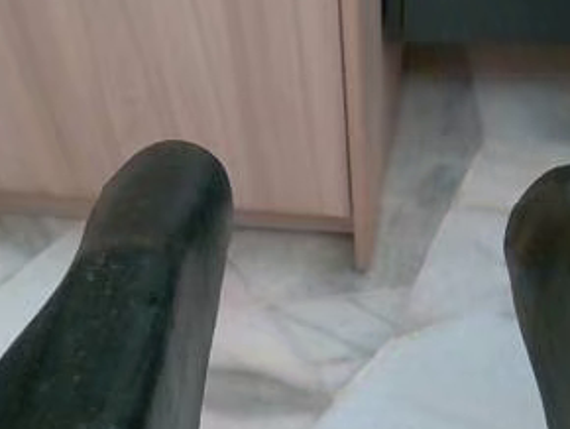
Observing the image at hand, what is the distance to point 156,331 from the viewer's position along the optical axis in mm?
66

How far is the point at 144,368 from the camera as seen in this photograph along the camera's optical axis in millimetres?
63

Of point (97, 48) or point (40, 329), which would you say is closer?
point (40, 329)

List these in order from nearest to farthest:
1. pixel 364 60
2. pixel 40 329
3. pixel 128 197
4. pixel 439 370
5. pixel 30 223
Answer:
pixel 40 329 → pixel 128 197 → pixel 364 60 → pixel 439 370 → pixel 30 223

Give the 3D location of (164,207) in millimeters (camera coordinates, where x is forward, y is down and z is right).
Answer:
(86, -1, -13)

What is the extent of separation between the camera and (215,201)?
0.101 meters

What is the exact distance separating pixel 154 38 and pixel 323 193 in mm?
242

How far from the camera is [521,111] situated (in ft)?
3.582

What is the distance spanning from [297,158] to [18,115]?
30.8cm

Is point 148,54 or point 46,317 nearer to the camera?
point 46,317

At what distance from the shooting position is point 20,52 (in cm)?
79.1

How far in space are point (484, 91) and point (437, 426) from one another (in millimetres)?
548

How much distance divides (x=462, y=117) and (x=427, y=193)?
0.165 metres

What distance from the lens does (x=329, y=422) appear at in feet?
2.581

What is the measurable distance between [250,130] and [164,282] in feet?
2.419

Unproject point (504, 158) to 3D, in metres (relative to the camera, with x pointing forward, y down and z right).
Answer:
(1.026, -0.075, 0.288)

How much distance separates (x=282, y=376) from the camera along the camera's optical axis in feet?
2.716

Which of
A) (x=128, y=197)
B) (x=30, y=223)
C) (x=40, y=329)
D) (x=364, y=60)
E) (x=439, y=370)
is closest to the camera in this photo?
(x=40, y=329)

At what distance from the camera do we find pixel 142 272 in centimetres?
7.2

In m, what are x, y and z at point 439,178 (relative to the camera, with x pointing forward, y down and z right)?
(1.012, -0.049, 0.199)

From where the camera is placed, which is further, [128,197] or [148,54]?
[148,54]

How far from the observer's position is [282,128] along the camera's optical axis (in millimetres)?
792
